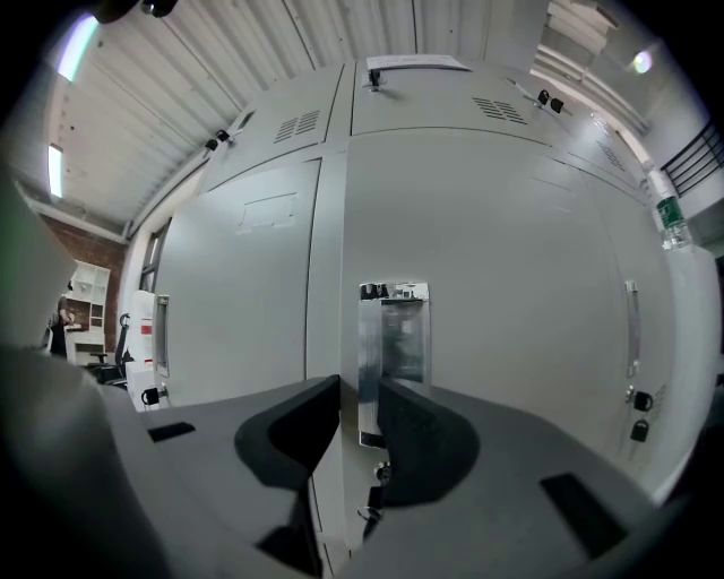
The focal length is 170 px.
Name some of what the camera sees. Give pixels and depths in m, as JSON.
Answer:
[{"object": "shiny recessed handle", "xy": [397, 335], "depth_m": 0.113}, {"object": "grey locker door", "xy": [520, 282], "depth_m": 0.092}]

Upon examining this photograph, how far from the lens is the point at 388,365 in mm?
110

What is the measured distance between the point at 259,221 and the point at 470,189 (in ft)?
0.632

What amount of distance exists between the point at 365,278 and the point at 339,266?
0.022 m

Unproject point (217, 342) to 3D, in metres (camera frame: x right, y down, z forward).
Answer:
(-0.140, 0.049, 0.134)

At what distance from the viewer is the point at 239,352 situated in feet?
0.421

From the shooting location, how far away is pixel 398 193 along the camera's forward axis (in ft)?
0.407

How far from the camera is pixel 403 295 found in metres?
0.118

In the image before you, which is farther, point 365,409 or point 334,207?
point 334,207

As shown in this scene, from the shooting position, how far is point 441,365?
9.9 cm

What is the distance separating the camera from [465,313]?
0.098 metres

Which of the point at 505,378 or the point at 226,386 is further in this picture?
the point at 226,386

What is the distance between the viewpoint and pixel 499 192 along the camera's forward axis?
0.105 m

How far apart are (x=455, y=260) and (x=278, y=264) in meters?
0.136

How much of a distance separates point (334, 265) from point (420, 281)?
0.208 feet

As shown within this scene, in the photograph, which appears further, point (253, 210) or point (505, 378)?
point (253, 210)

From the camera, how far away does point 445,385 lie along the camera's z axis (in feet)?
0.336

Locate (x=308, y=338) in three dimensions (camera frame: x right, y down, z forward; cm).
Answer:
(-3.9, 3.4, 12.0)
